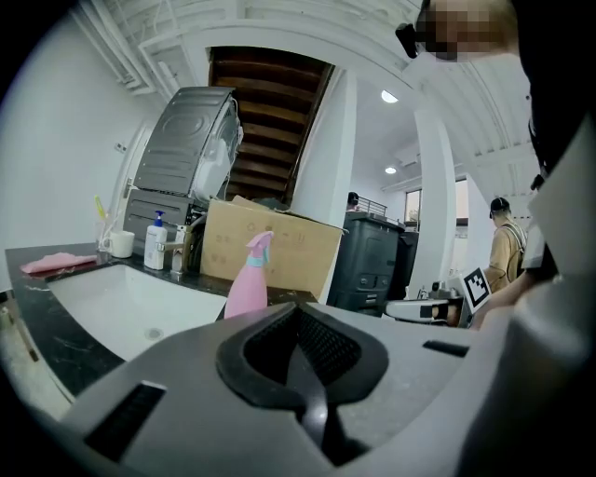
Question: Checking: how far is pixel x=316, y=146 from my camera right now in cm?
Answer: 149.6

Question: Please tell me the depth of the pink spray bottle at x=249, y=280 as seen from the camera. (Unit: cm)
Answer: 24.3

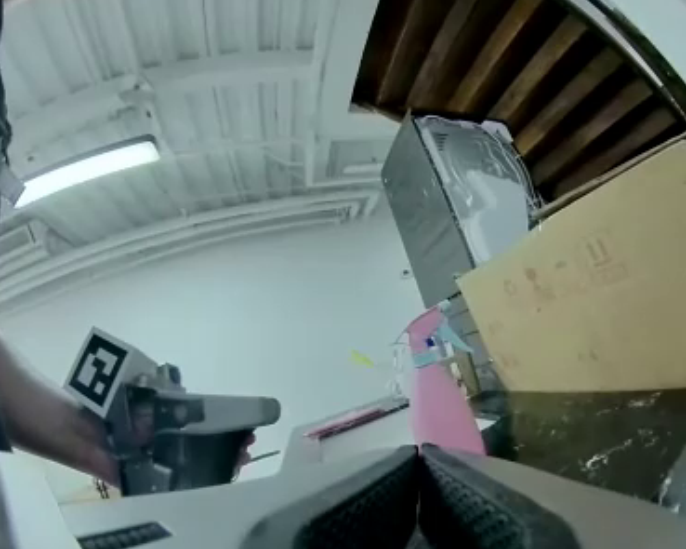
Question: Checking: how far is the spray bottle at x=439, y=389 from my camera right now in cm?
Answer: 29.8

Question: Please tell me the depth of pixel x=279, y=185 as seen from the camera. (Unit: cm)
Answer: 295.8

